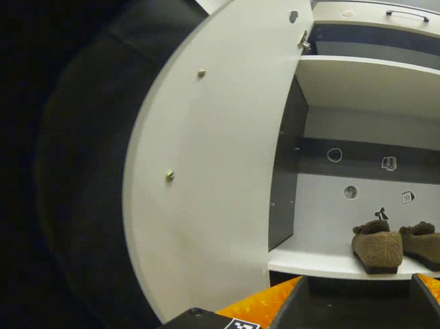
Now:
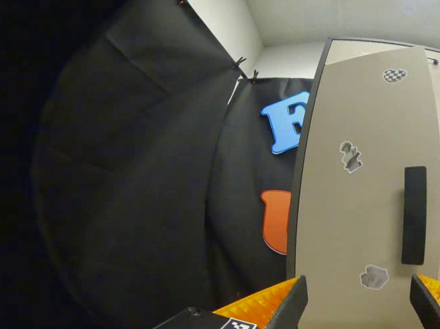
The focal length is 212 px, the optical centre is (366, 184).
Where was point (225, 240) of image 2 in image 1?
hidden
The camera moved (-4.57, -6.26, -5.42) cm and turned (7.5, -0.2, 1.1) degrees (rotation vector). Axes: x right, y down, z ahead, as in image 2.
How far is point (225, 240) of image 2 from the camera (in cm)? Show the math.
Same point in image 1: hidden, so can't triangulate
Depth ≈ 73.3 cm
